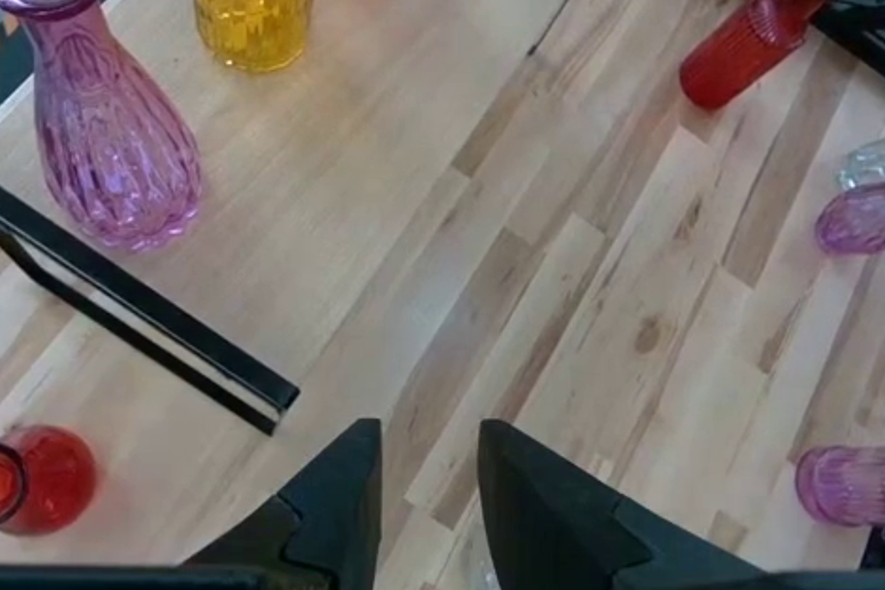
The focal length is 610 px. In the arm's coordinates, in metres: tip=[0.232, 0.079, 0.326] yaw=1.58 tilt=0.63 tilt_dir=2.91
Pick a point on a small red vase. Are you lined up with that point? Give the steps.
Small red vase: pixel (16, 479)
Spot straight below the gripper: (316, 487)
Error right in the image ≈ -0.162 m
Error up in the image ≈ 0.001 m
Image right, in the arm's axes = (cos(yaw), sin(yaw)) = (cos(1.58), sin(1.58)) = (-0.009, 1.000)
Image up, in the arm's axes = (-sin(yaw), cos(yaw)) = (-1.000, -0.009)
Move = error right * image right + error up * image up = -0.162 * (-0.009, 1.000) + 0.001 * (-1.000, -0.009) = (0.000, -0.162) m
Target = tip + move = (0.232, 0.079) + (0.000, -0.162) = (0.232, -0.083) m
Distance to move = sqrt(0.000^2 + (-0.162)^2) = 0.162 m
Lined up (within 0.02 m)? 0.162 >= 0.02, so no
